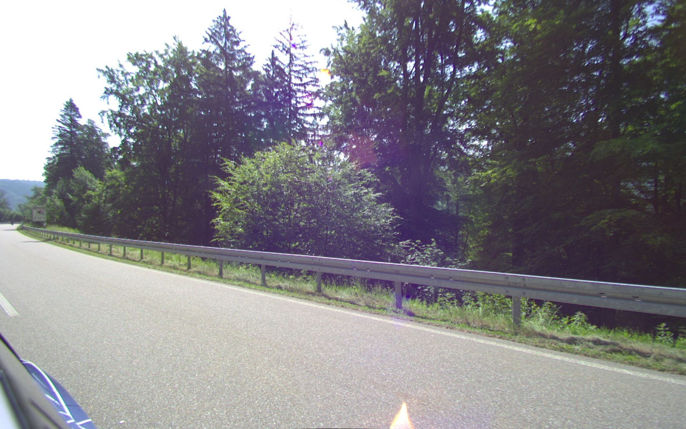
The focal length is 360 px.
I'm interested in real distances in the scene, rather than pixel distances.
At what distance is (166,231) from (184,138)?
40.6 feet

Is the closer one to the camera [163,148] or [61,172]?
[163,148]

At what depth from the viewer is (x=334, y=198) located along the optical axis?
15.4 meters

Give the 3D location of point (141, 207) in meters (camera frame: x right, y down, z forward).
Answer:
(-24.74, -0.74, 45.03)

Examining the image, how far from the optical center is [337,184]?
15.9 metres

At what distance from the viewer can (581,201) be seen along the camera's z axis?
12.4 m

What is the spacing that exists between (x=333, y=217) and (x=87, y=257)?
36.1 ft

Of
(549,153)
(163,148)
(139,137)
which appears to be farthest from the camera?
(163,148)

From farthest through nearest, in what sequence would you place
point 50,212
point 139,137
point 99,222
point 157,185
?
point 50,212
point 157,185
point 139,137
point 99,222

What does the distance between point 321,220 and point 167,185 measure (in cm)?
3975

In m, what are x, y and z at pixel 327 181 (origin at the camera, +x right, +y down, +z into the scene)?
(-0.46, -1.39, 15.93)

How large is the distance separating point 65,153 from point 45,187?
10.7 m

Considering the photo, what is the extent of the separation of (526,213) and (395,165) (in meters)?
11.0

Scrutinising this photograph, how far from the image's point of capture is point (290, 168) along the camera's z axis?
16992mm

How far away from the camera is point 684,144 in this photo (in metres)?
10.1

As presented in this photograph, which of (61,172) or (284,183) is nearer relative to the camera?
(284,183)

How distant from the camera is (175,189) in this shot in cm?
4888

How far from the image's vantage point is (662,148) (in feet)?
28.2

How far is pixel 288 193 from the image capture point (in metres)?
18.1

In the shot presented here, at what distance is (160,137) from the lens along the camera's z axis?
4411 centimetres

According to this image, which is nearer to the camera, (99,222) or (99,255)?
(99,255)

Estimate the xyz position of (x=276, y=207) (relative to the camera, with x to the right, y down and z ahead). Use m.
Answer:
(-2.91, -0.25, 16.83)

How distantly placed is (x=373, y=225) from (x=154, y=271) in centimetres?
1070
